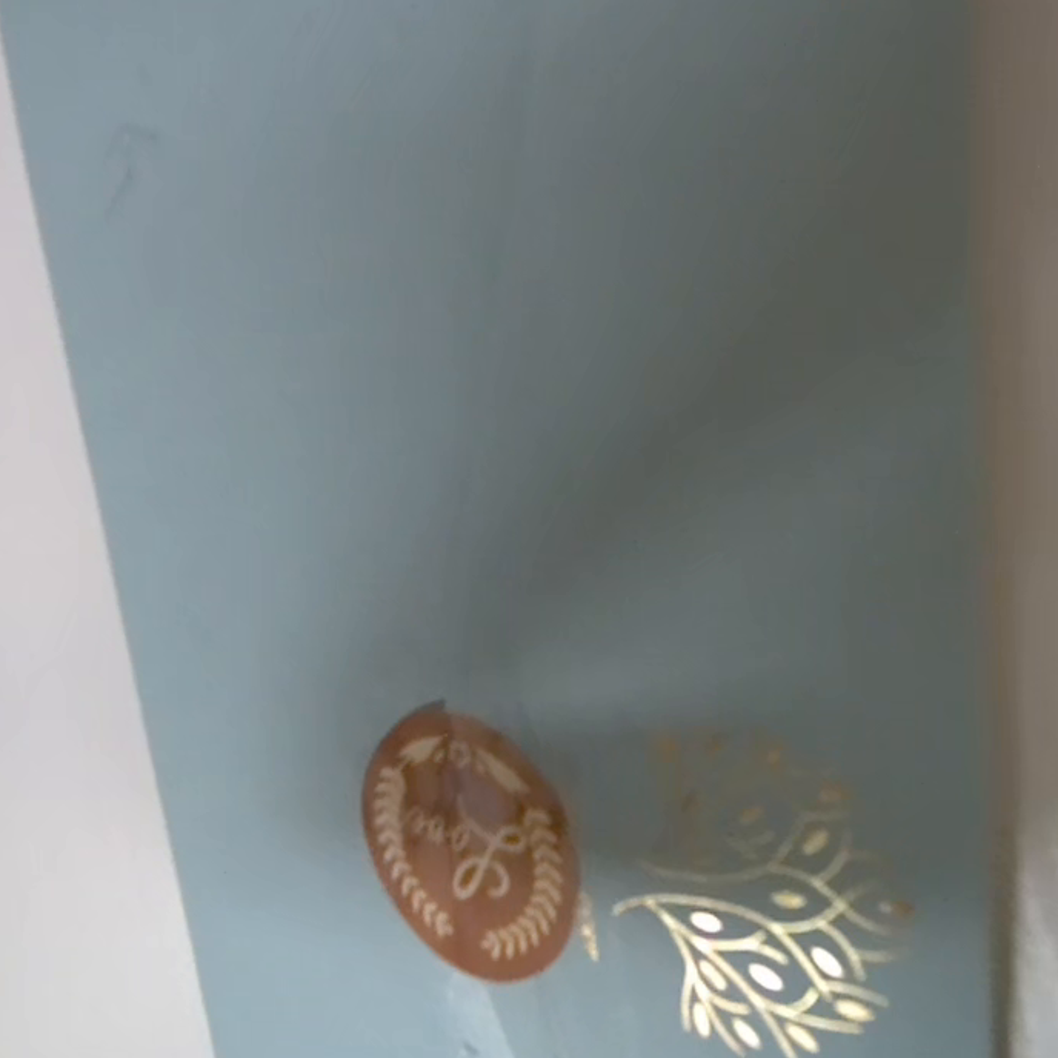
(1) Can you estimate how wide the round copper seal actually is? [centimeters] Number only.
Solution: 3.1
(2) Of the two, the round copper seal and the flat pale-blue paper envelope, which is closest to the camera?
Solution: flat pale-blue paper envelope
